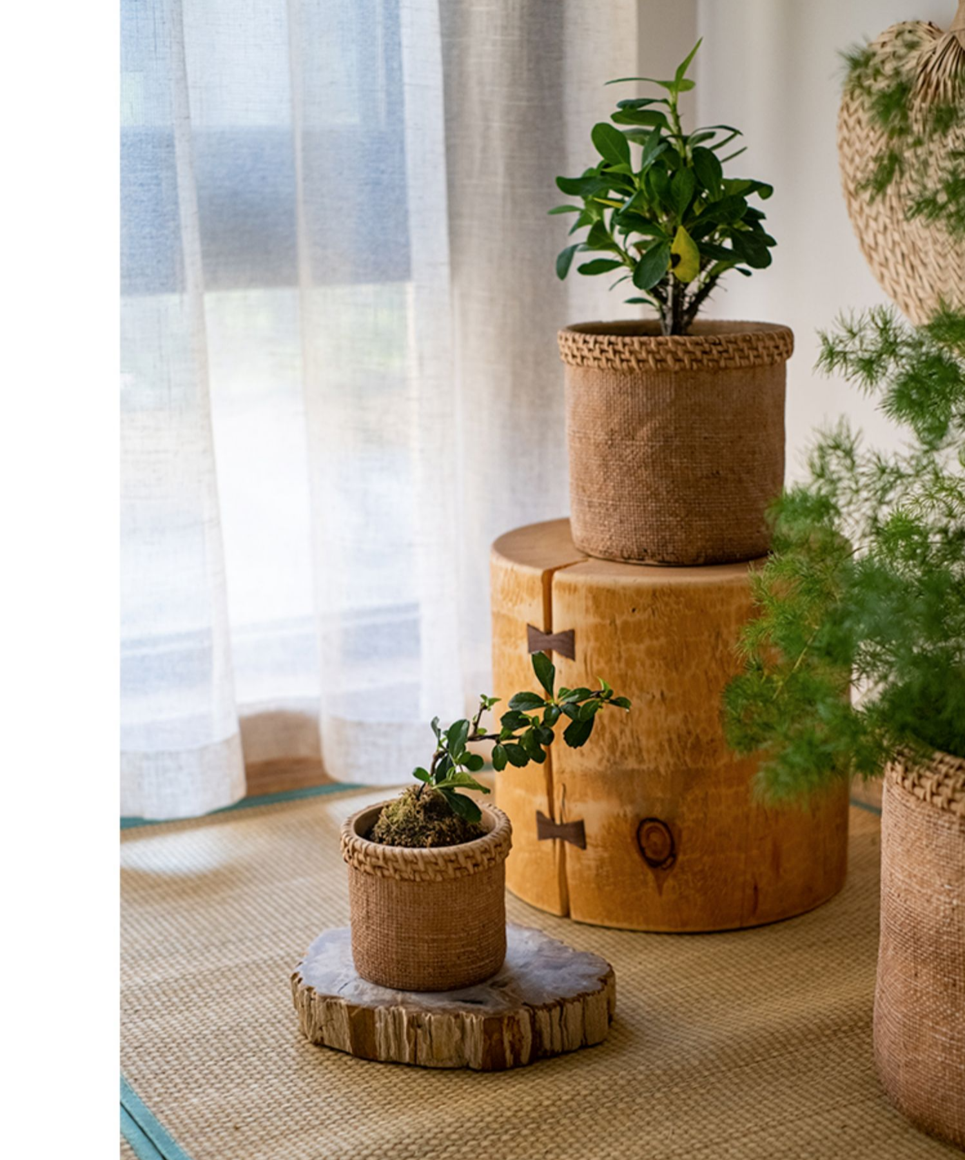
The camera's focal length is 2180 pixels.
What's the distance from my viewpoint to point (890, 540) (metres)? Digits only.
1.49
How much deeper does point (173, 86) sit in the image than the round wood slice slab seen at (465, 1017) (metres)? Digits only.
0.33
Could you tell me how far apart point (890, 540) and the wooden stump stool seen at (648, 760) really are (metres)? Digits only.
0.39
Tell me the distance between the camera and point (280, 658). I need it in metres. Digits only.
2.22
Find the distance between point (247, 962) and the camera. I need it in metres. Digits only.
1.83
distance from the round wood slice slab seen at (465, 1017) to the tall woven basket planter seen at (675, 440) (metres)? Digits only.
0.52
How far away does the tall woven basket planter seen at (675, 440) sit from the point where this was shot (metres)? Digits only.
1.83
